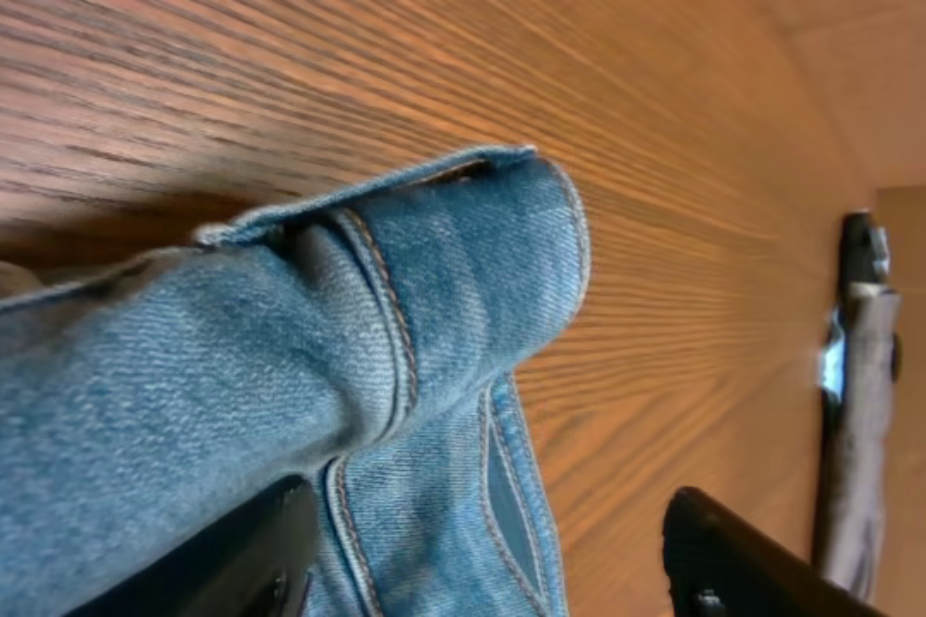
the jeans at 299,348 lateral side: left
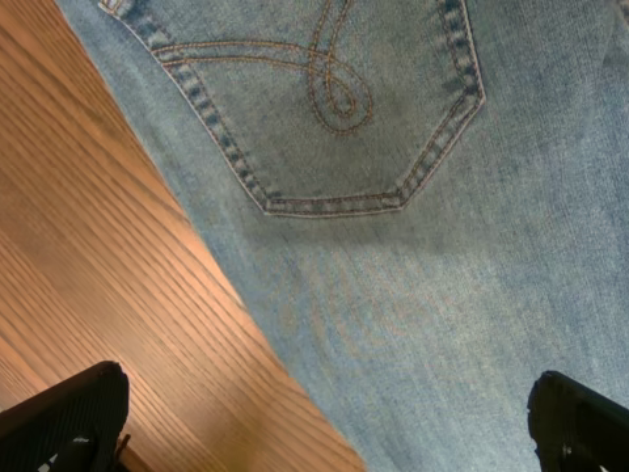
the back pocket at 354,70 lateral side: right
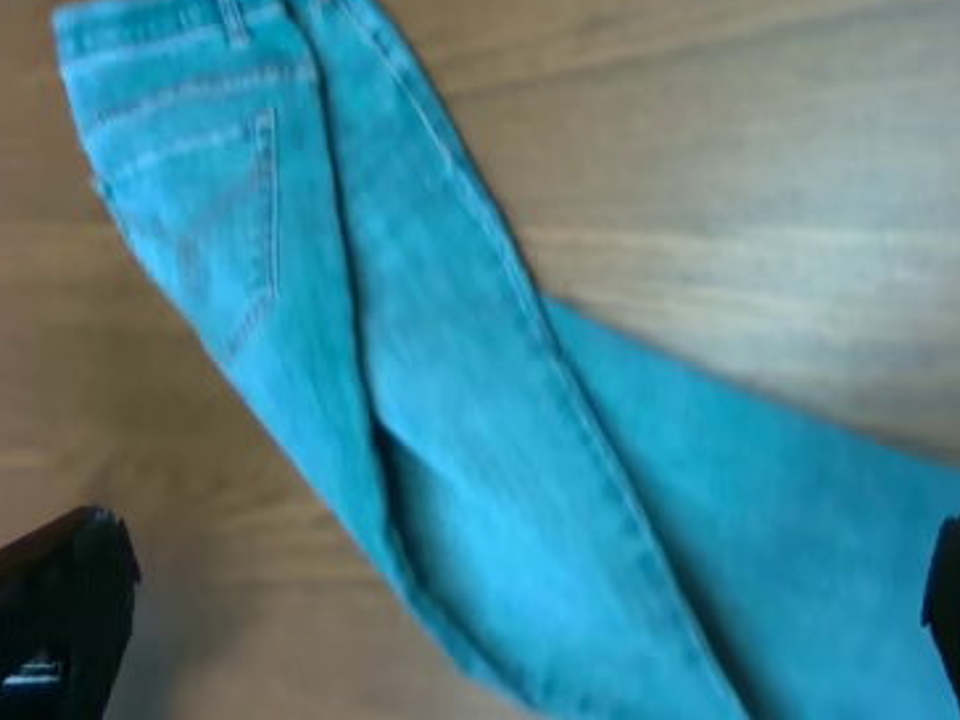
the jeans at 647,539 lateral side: right
